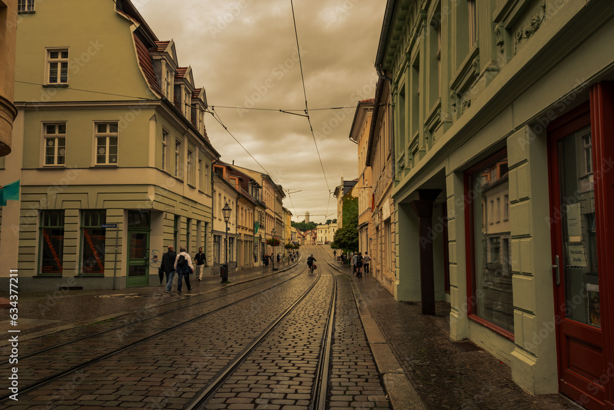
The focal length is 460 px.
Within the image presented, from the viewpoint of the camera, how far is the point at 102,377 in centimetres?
532

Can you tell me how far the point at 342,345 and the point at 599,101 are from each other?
5.15 m

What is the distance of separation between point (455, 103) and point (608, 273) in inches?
186

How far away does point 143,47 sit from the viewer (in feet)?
68.4

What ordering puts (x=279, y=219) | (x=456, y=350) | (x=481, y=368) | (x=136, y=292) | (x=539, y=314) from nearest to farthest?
1. (x=539, y=314)
2. (x=481, y=368)
3. (x=456, y=350)
4. (x=136, y=292)
5. (x=279, y=219)

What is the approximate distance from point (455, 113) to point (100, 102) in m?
16.2

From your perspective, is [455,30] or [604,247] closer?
[604,247]

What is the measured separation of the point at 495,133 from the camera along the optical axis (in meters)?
5.74

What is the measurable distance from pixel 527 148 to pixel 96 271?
18.0 meters

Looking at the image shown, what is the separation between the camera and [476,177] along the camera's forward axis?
24.0ft

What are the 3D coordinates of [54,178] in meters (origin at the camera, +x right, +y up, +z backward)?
(-10.53, 1.10, -19.08)

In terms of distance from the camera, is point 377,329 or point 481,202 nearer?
point 481,202

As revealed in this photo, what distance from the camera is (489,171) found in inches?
264

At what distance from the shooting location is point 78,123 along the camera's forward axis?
19.2 m

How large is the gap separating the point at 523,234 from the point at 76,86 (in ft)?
63.8

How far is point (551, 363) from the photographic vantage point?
4.53m

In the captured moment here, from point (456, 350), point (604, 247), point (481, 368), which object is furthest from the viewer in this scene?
point (456, 350)

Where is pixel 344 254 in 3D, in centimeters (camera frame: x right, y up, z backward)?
(498, -648, -6025)

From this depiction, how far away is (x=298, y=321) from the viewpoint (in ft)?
32.4

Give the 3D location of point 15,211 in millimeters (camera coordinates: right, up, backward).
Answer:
(-12014, -253, -18828)

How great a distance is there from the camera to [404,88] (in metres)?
13.5

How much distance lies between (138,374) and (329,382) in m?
2.29

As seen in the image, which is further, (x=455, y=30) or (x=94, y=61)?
(x=94, y=61)
